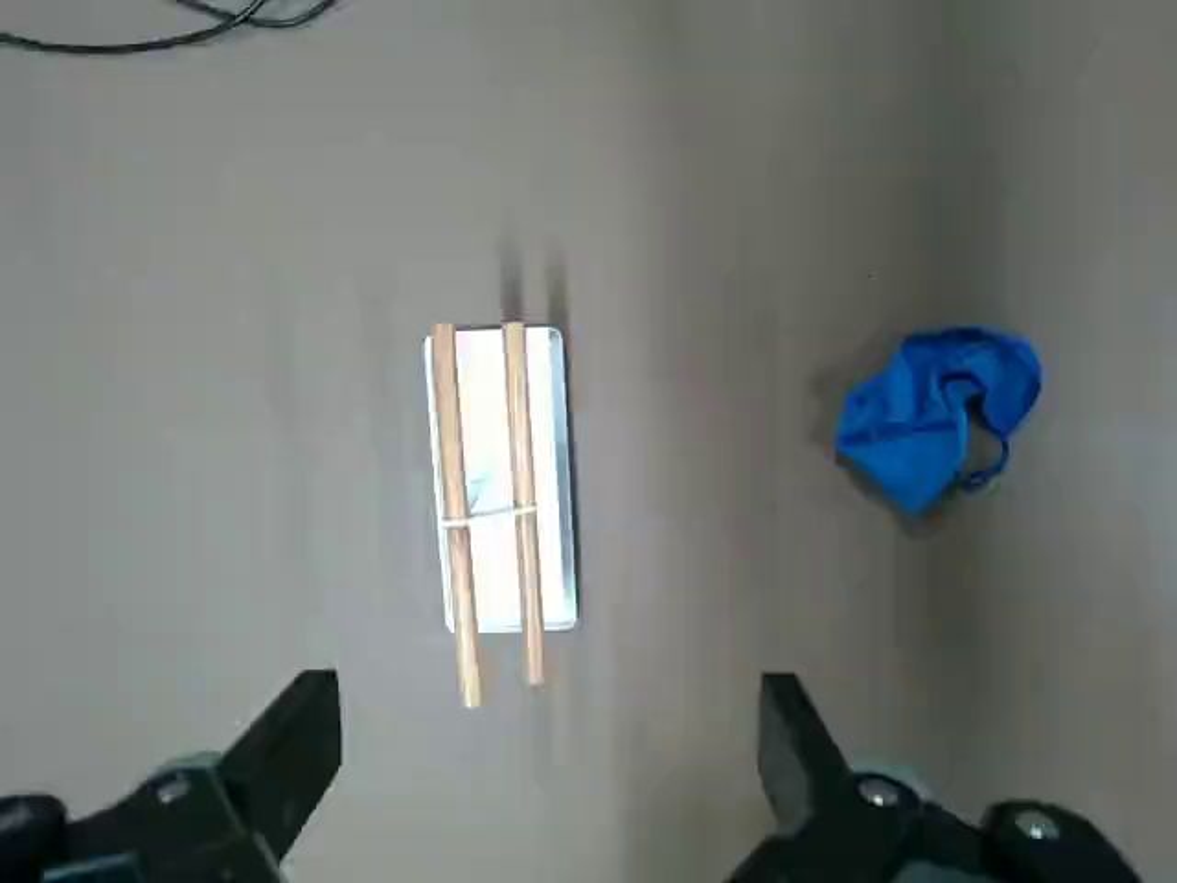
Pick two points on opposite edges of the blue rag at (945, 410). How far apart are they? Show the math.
Physical span ~ 14.9 cm
Edge pixels: (876, 480), (1018, 339)
Span in pixels = sqrt((1018 - 876)**2 + (480 - 339)**2) = 200 px
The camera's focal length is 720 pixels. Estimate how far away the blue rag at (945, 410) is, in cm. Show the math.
Depth = focal length * physical span / span in pixels = 720 * 14.9 / 200 = 53.6 cm
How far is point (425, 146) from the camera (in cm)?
53.8
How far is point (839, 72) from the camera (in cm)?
53.2
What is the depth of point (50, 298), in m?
0.551
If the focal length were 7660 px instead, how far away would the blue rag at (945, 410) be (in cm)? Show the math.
Depth = focal length * physical span / span in pixels = 7660 * 14.9 / 200 = 570.7 cm
